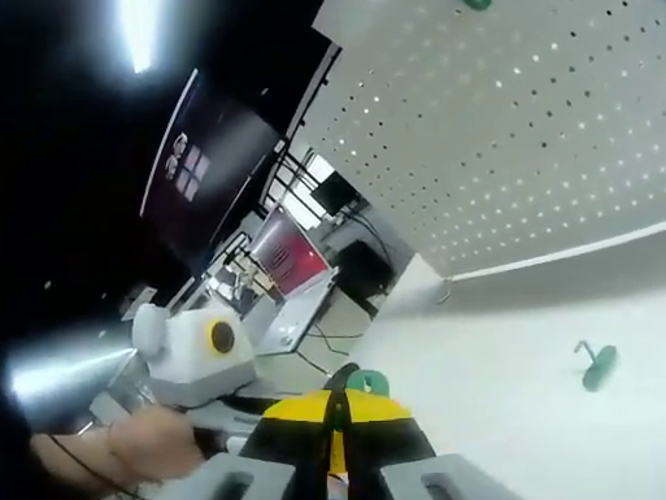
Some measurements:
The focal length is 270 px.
Question: Please tell me the depth of the point at (397, 168) as seen from the camera. Use a full sentence.
Answer: The camera is separated from the point at (397, 168) by 368mm.

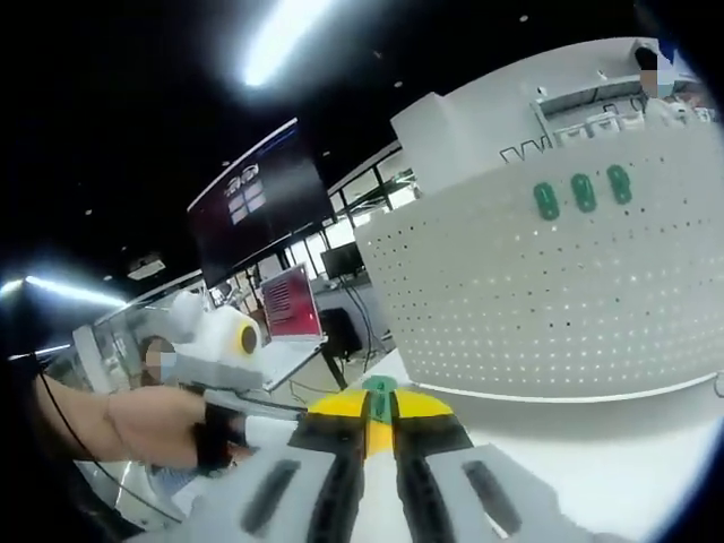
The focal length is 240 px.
Question: Please tell me the depth of the point at (387, 480) as seen from the camera. Use a full sentence.
Answer: The camera is separated from the point at (387, 480) by 274mm.

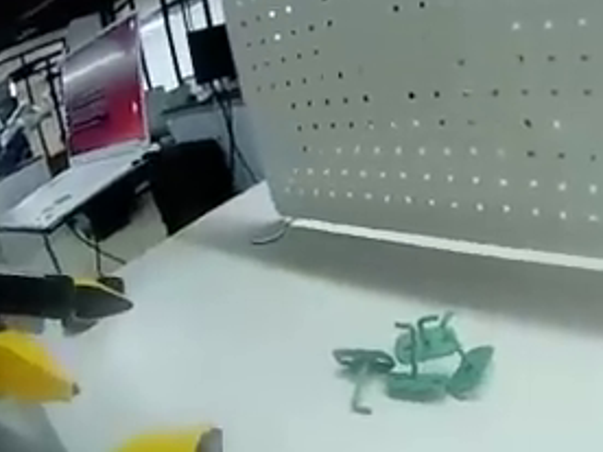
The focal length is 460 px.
Question: Please tell me the depth of the point at (339, 167) as seen from the camera. Use a full sentence.
Answer: The camera is separated from the point at (339, 167) by 489mm.

